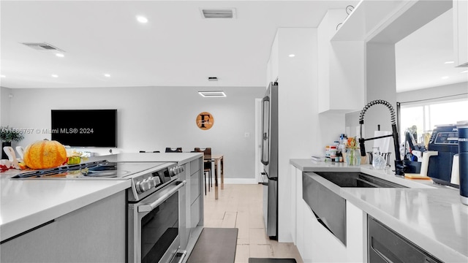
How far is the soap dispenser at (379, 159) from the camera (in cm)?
172.5
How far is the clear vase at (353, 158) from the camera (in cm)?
209.0
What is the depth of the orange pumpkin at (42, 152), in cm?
127.1
